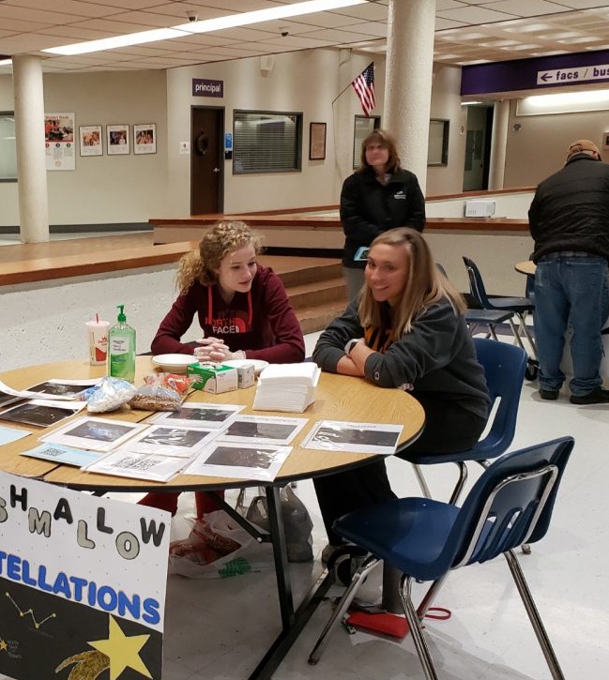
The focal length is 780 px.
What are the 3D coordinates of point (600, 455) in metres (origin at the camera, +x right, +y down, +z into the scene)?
(1.46, 0.57, 3.89)

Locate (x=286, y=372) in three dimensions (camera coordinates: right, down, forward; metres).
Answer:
(-0.05, 0.10, 2.26)

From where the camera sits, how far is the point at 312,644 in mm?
2288

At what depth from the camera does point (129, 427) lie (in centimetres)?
208

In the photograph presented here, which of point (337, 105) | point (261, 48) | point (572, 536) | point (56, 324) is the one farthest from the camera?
point (337, 105)

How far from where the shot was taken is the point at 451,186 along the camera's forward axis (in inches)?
638

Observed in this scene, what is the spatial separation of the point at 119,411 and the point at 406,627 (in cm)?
106

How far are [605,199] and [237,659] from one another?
3.44 metres

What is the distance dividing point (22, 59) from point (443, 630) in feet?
33.5

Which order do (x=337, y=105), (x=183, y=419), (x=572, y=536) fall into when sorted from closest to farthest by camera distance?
(x=183, y=419) < (x=572, y=536) < (x=337, y=105)

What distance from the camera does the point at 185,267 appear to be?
2.94 meters

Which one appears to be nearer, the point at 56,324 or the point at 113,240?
the point at 56,324

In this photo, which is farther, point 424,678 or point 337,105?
point 337,105

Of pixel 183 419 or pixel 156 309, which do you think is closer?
pixel 183 419

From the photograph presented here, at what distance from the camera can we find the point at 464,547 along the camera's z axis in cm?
181

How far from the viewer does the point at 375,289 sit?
2539 mm

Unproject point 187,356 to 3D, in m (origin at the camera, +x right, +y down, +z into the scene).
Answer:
(-0.40, 0.06, 2.66)

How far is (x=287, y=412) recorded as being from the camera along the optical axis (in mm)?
2226

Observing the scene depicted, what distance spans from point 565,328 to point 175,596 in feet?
10.4

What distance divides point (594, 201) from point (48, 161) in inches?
402

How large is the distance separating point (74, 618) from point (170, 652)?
0.54m

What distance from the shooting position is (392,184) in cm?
507

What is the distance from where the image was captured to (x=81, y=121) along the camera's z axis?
1251cm
